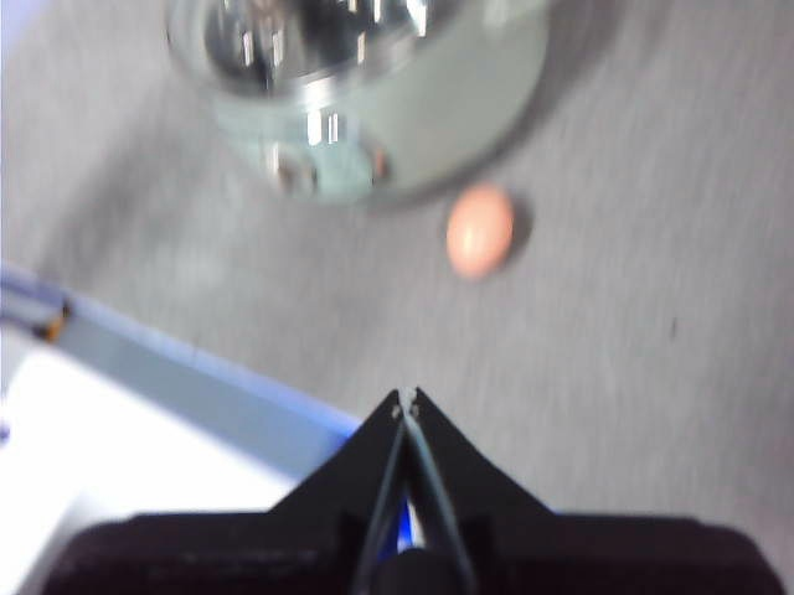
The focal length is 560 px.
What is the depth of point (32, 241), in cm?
57.6
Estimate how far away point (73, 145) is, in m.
0.609
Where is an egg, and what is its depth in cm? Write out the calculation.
Location: (480, 217)
Endpoints: (447, 231), (511, 231)
Size in the image = 511 - 447 = 64 px
Real size ≈ 4.2 cm
Depth = focal length · real size / size in the image = 560 · 4.2 / 64 = 36.8 cm
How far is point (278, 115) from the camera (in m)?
0.327
